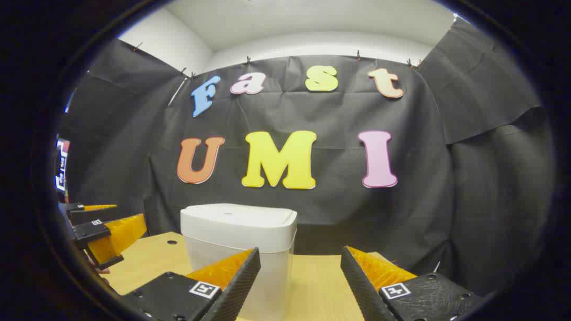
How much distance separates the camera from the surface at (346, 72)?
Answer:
Somewhere near 84.1 cm.
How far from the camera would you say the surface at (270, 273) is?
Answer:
It's about 20.3 cm away.
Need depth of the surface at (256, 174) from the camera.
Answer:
Roughly 77.6 cm from the viewpoint.
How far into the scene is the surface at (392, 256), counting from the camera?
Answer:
55.3 cm, roughly.
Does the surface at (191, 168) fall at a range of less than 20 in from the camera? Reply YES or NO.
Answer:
NO
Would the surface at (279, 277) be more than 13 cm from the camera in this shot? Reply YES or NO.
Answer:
YES
